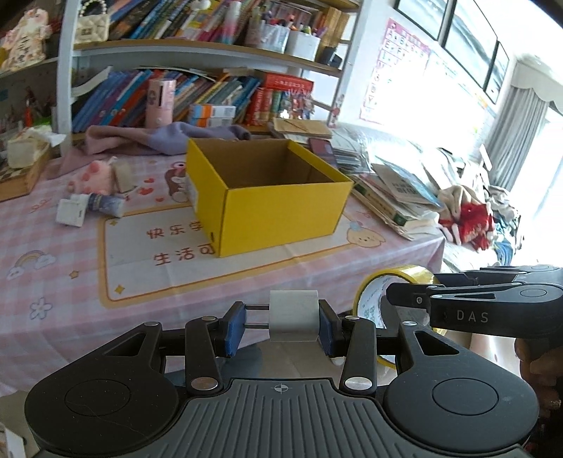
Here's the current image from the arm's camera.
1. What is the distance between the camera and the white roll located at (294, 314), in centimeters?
About 13.3 centimeters from the camera.
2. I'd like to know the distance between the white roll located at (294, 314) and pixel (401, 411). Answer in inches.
approx 3.5 inches
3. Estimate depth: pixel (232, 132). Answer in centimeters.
Around 77.6 centimeters.
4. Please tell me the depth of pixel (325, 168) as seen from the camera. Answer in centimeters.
Maybe 49.9 centimeters.
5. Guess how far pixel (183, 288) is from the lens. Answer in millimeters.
335 millimeters.
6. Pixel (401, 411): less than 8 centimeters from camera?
yes
